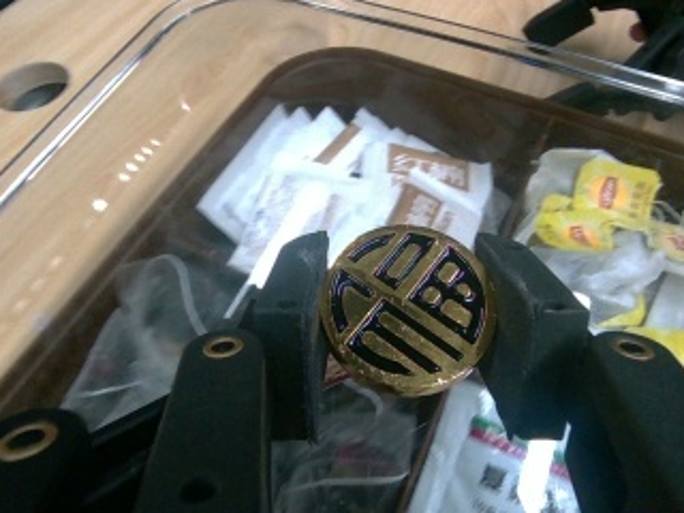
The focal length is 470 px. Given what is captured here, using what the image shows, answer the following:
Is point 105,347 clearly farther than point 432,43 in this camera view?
No

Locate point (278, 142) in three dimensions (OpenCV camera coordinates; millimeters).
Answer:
(-31, -56, 230)

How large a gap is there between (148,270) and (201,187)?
1.76 inches

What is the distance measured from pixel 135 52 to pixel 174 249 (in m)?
0.221

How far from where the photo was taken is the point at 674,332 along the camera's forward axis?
168mm

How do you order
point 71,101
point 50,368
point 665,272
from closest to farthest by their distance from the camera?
point 50,368, point 665,272, point 71,101

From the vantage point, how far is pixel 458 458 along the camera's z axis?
14.8cm

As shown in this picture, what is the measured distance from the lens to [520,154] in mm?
229

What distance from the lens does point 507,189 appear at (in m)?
0.239

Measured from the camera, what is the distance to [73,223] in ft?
0.846

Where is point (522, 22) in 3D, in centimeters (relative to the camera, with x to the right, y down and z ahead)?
(13.2, -17.1, 33.3)

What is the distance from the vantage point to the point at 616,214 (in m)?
0.192

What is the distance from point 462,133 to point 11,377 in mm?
215

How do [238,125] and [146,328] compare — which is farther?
[238,125]

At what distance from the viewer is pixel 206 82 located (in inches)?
12.29

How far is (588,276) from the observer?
6.27 inches

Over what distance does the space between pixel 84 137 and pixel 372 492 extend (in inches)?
10.66
